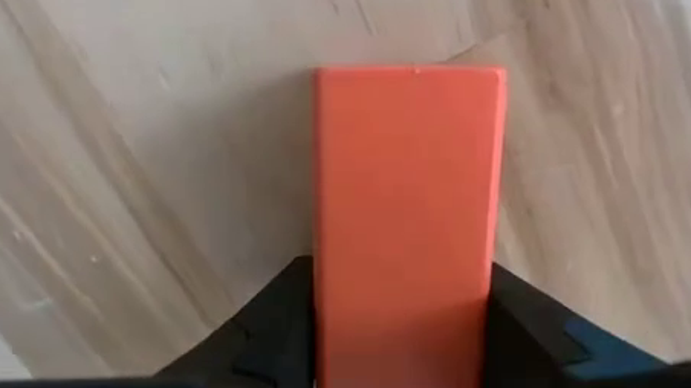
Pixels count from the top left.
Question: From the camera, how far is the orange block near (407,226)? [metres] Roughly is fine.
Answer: 0.08 m

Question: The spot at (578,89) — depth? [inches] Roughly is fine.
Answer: 4 in

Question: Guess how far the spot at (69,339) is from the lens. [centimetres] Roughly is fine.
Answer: 12 cm

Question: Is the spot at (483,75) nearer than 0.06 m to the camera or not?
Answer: nope

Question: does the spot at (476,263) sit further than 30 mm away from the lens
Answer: yep

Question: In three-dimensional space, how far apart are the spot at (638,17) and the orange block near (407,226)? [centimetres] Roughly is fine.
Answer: 7 cm

